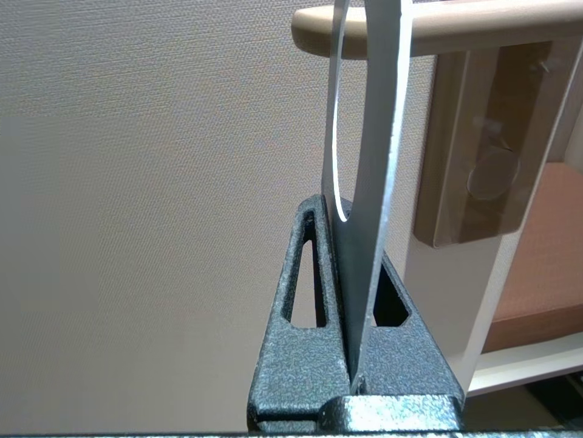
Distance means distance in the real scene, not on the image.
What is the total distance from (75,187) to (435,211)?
8.49 inches

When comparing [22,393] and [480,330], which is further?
[480,330]

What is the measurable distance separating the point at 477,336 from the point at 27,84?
403 millimetres

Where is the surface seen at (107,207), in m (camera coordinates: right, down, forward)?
(-0.105, -0.007, 0.226)

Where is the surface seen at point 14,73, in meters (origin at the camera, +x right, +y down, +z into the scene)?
(-0.128, -0.067, 0.182)

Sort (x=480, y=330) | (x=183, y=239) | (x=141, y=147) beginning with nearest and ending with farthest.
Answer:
1. (x=141, y=147)
2. (x=183, y=239)
3. (x=480, y=330)

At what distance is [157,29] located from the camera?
0.608 ft

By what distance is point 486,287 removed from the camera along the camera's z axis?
0.342 meters

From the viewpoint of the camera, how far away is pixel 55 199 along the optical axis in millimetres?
216

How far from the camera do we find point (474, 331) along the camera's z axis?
0.374 m

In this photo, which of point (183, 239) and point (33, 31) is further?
point (183, 239)

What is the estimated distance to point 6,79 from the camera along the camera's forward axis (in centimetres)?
18.3

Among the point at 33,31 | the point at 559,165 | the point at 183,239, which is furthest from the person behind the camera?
the point at 559,165

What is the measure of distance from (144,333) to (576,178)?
103.8 centimetres

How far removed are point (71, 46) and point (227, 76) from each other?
72 mm

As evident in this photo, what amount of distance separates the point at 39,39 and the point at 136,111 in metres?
0.049

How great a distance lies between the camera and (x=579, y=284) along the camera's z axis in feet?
2.169

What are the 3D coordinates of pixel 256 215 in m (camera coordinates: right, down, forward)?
(-0.022, -0.002, 0.250)

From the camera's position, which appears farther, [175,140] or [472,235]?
[472,235]

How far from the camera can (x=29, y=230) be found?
0.729ft

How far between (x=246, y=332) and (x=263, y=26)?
0.701 ft

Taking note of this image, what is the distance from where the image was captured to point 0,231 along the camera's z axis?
21.9 centimetres

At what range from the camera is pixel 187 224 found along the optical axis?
24.3 centimetres
